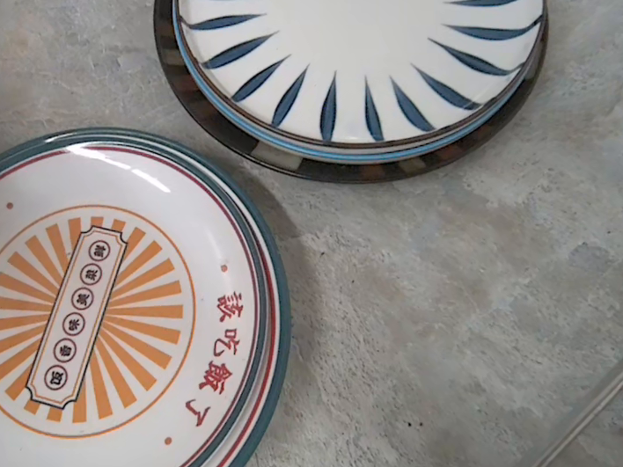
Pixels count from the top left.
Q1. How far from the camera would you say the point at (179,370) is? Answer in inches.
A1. 11.2in

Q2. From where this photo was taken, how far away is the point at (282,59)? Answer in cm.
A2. 33.9cm

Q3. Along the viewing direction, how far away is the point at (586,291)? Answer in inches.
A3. 12.9in

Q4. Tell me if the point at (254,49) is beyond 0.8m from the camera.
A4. no

